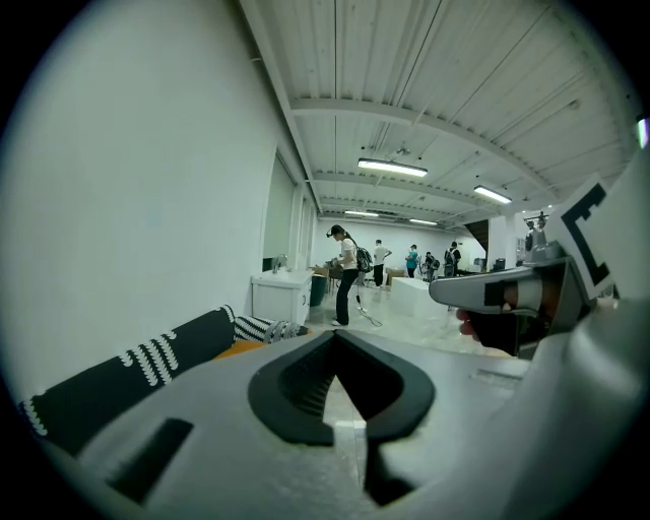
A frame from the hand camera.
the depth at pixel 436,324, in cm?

218.8 cm.

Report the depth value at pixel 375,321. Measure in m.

2.391 m.

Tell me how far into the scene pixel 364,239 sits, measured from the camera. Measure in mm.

4217 mm.

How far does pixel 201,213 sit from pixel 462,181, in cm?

412.9 cm.

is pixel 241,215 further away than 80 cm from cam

Yes.

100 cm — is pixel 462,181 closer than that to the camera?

No.

